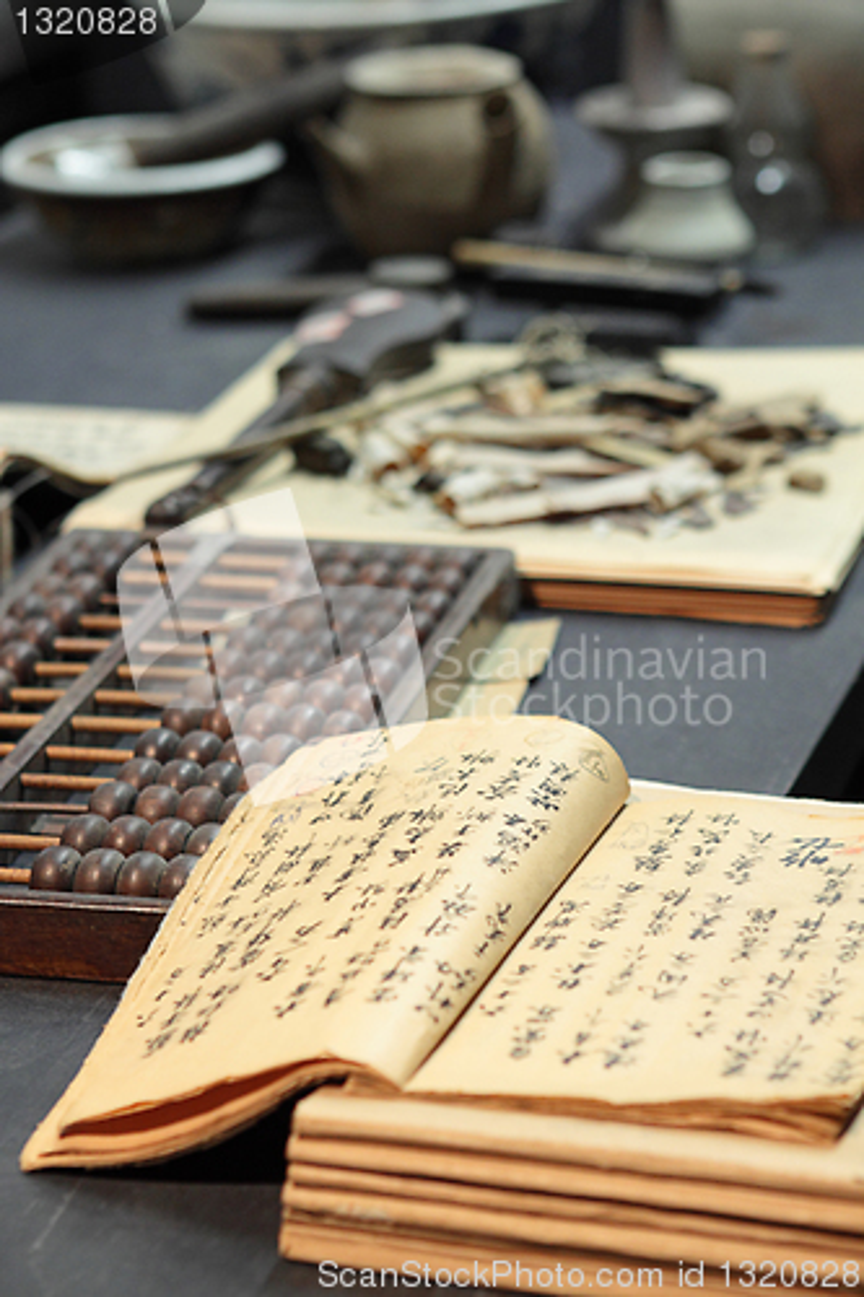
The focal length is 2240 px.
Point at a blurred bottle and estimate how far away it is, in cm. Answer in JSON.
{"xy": [774, 151], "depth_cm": 155.1}
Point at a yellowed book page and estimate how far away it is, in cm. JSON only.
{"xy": [341, 924], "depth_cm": 84.7}
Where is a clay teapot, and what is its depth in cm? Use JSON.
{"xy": [434, 149], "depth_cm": 147.8}
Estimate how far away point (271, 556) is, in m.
1.131
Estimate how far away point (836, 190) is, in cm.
162.8
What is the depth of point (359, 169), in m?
1.496
